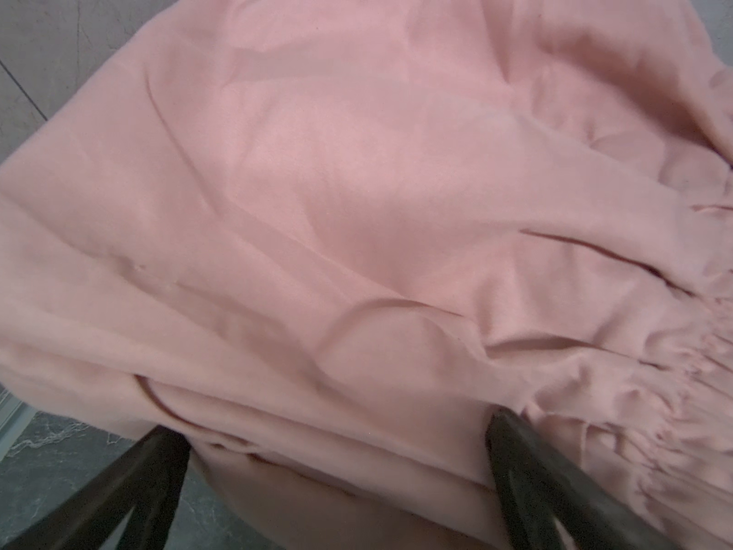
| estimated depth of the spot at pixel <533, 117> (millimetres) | 132 |
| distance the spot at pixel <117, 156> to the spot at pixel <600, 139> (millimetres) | 181 |
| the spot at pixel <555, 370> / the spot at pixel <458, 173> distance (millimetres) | 66 |
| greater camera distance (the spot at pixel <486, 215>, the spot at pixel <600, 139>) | spot at pixel <600, 139> |
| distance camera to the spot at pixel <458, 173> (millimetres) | 108 |
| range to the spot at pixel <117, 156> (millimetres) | 94 |
